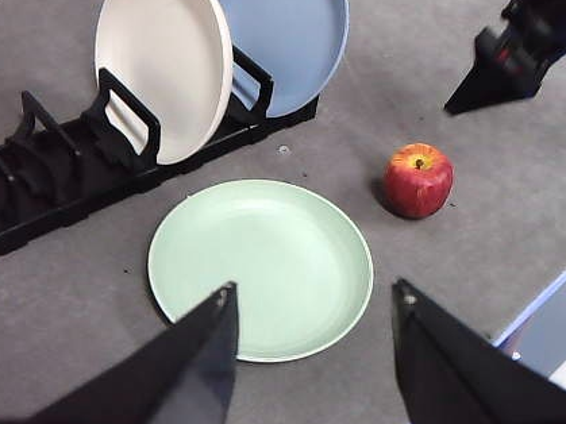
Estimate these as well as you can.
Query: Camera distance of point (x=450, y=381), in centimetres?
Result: Its depth is about 9.3 centimetres.
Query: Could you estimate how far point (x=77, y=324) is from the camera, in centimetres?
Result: Close to 51.9 centimetres.
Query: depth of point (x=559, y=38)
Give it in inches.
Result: About 19.7 inches from the camera.
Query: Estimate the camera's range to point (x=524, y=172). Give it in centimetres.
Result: Somewhere near 72.3 centimetres.
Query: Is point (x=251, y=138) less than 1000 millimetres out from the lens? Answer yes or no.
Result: yes
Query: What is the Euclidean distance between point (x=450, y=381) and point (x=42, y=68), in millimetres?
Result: Roughly 735 millimetres in a straight line.
